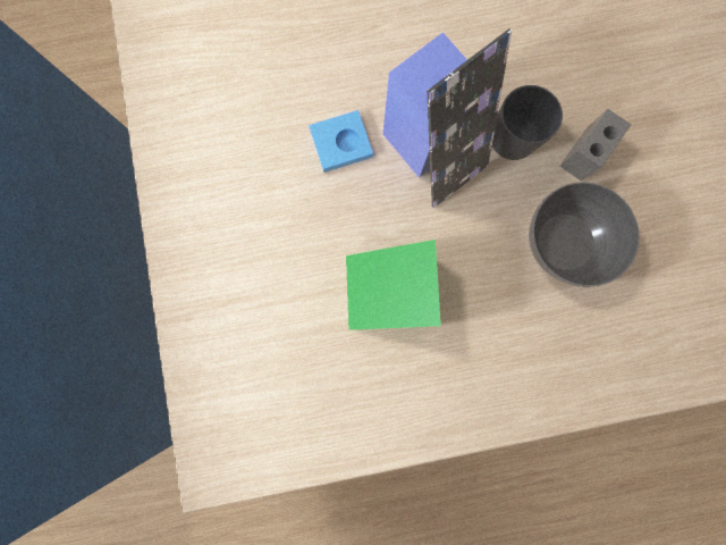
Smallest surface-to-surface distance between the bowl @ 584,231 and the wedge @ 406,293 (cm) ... 11.0 centimeters
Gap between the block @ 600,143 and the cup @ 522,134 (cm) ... 3.2 centimeters
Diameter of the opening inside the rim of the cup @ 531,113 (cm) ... 6.3 centimeters
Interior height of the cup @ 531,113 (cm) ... 5.6 centimeters
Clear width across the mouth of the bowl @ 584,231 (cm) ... 11.2 centimeters
